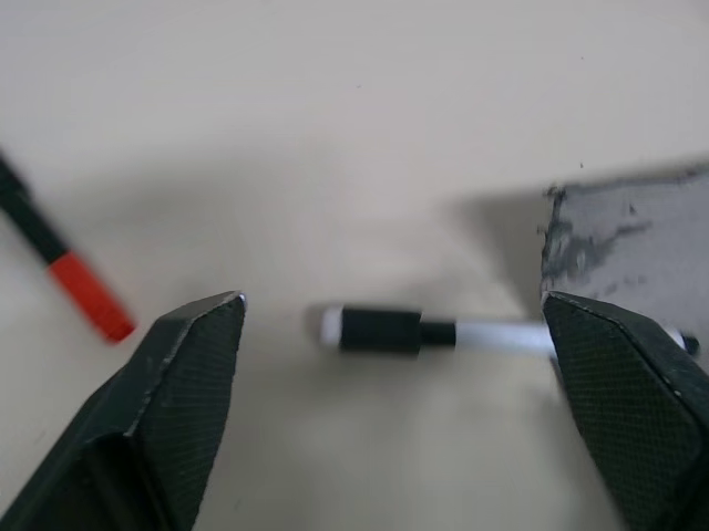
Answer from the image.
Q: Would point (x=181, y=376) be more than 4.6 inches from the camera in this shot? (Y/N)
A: N
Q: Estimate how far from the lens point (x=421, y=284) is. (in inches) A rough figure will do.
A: Approx. 6 inches
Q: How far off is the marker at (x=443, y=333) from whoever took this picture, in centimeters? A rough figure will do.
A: Approx. 14 centimeters
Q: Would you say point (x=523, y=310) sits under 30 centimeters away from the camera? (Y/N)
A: Y
